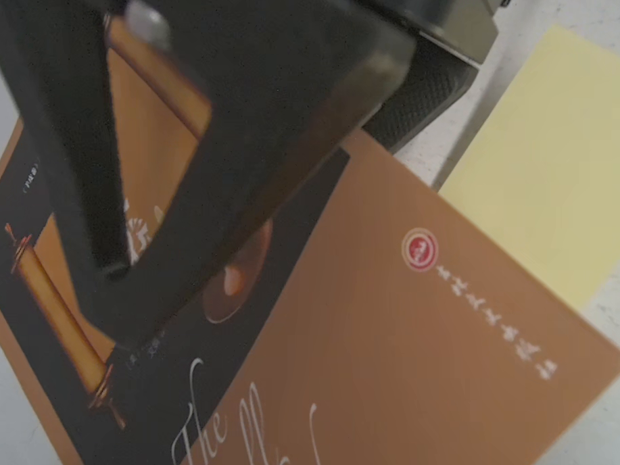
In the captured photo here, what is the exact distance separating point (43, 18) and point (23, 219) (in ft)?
0.524

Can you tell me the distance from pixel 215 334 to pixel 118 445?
56 millimetres

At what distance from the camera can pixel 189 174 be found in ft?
0.217

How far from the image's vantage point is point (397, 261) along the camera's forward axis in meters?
0.104

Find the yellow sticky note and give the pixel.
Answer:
(581, 167)

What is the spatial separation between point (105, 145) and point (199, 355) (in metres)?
0.085

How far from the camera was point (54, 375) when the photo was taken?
18.0 centimetres

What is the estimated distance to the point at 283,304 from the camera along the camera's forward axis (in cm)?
12.9

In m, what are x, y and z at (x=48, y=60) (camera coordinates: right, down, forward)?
(-0.041, -0.025, 0.072)

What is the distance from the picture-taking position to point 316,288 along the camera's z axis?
0.396 ft

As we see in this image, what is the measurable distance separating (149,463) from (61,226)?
102 mm

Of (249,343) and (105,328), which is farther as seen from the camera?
(249,343)

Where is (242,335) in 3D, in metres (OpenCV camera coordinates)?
(-0.020, 0.029, 0.139)

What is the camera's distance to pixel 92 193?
3.22 inches

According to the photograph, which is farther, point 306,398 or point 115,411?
point 115,411

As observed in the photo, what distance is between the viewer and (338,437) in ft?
0.377

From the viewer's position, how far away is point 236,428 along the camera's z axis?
0.137 metres

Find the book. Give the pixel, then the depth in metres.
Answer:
(361, 357), 0.111 metres

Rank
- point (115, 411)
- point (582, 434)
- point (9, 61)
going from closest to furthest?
point (9, 61) < point (582, 434) < point (115, 411)
